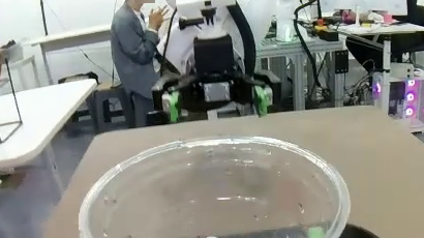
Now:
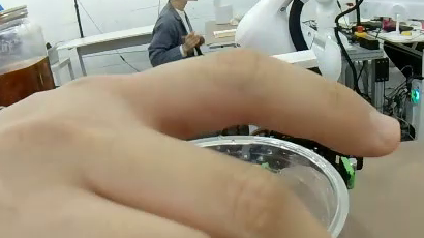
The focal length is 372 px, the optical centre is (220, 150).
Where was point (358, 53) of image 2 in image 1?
[317, 44]
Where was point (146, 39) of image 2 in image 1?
[107, 36]
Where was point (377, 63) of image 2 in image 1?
[337, 55]
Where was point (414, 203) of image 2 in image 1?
[353, 157]
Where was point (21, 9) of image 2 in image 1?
out of view
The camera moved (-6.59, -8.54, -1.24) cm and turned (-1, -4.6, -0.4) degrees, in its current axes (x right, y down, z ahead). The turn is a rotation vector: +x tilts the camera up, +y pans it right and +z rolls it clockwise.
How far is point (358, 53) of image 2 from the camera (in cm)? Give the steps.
Match in image 1: (317, 44)
Lens distortion: too large to triangulate
Estimated depth ~ 208.6 cm
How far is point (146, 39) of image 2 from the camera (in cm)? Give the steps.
Match in image 1: (107, 36)
Lens distortion: too large to triangulate
Estimated depth ~ 305.3 cm
